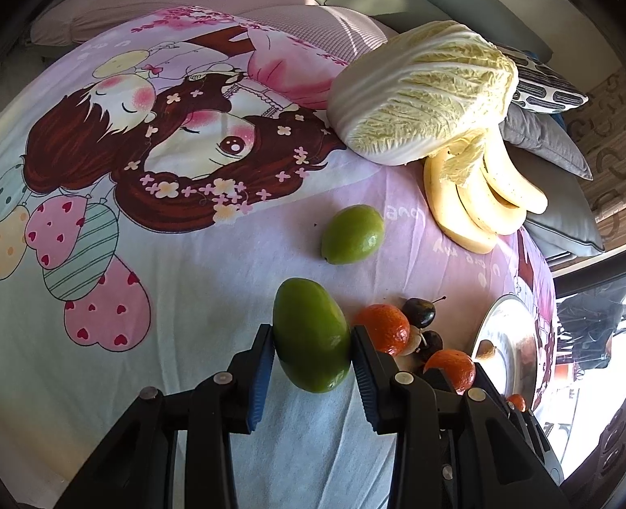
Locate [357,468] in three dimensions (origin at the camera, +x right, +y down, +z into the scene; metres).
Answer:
(0.034, 0.161, 0.135)

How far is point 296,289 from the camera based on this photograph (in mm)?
113

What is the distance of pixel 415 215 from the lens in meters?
0.231

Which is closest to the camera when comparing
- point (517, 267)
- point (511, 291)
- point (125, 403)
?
point (125, 403)

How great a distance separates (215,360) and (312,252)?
0.099m

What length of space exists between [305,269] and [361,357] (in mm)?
90

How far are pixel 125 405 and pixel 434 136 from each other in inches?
11.15

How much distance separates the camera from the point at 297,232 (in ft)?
0.591

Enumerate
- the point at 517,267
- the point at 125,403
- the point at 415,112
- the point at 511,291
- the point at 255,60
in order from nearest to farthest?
the point at 125,403 < the point at 415,112 < the point at 255,60 < the point at 511,291 < the point at 517,267

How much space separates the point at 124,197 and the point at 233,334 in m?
0.125

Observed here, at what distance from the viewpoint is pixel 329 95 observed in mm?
194

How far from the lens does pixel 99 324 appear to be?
107 millimetres

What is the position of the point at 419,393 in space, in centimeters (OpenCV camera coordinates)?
(3.5, 4.4, 6.6)

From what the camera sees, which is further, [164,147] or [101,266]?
[164,147]

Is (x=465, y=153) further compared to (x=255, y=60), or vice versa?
(x=255, y=60)

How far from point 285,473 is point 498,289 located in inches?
12.65

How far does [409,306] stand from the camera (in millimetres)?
188

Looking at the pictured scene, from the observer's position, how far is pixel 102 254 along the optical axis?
12.0 cm

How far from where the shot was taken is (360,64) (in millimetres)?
156

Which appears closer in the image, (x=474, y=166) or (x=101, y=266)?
(x=101, y=266)

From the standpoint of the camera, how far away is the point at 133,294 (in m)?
0.123

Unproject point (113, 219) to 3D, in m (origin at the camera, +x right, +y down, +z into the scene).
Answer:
(-0.137, -0.026, 0.130)

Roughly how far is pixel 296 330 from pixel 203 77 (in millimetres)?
247
